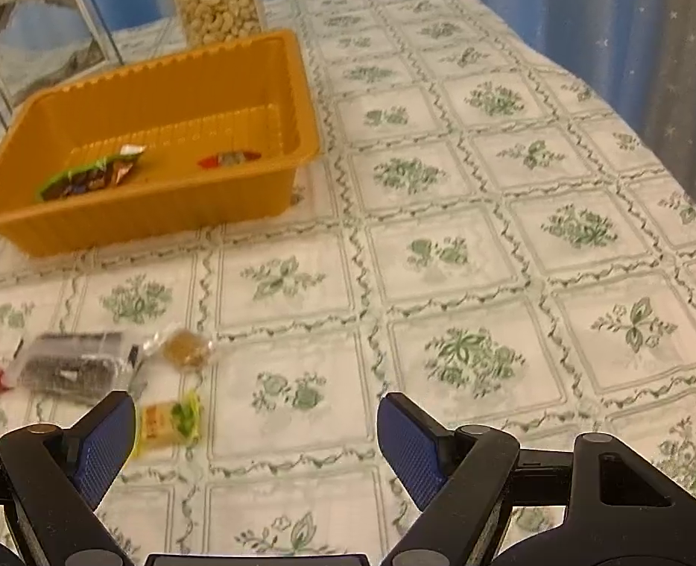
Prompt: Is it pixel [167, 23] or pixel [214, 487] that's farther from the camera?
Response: My answer is pixel [167, 23].

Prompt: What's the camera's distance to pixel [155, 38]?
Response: I'd say 28.1 inches.

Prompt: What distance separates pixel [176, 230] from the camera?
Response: That's 15.3 inches.

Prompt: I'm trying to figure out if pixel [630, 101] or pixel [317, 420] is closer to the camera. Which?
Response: Pixel [317, 420] is the nearer one.

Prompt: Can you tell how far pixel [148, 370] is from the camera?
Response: Approximately 12.1 inches.

